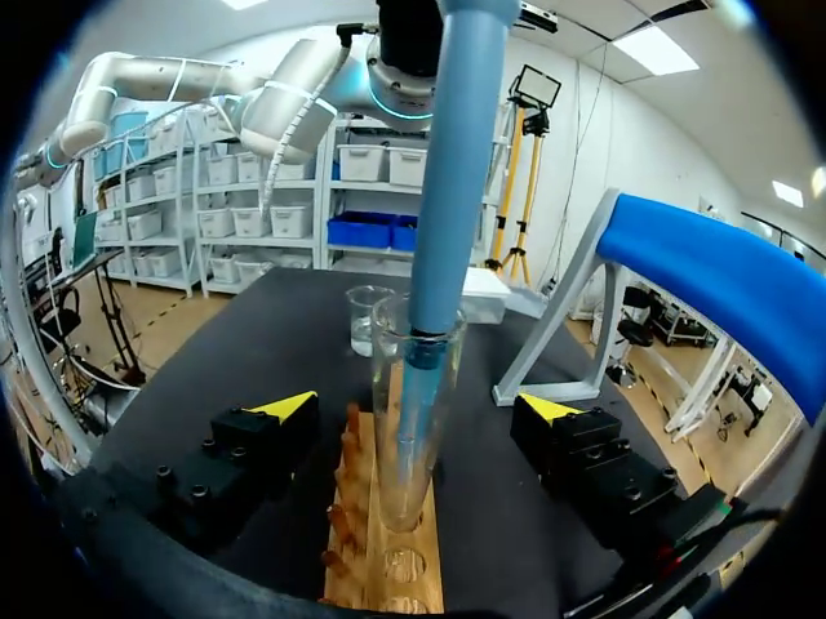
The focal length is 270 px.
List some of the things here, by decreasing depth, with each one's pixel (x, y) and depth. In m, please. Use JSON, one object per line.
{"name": "white storage bin", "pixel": [225, 268], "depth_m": 1.828}
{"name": "white storage bin", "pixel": [291, 221], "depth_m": 1.694}
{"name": "white storage bin", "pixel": [248, 222], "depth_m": 1.663}
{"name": "blue storage bin", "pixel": [351, 228], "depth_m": 1.649}
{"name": "blue storage bin", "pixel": [404, 228], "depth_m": 1.641}
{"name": "white storage bin", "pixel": [213, 223], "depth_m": 1.612}
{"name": "white storage bin", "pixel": [248, 164], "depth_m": 1.514}
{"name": "white storage bin", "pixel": [222, 170], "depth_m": 1.507}
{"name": "white storage bin", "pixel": [363, 163], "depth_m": 1.486}
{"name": "white storage bin", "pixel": [407, 165], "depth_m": 1.476}
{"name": "black office chair", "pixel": [635, 333], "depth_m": 1.419}
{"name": "white storage bin", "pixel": [484, 297], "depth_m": 0.468}
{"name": "glass beaker", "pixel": [362, 299], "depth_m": 0.372}

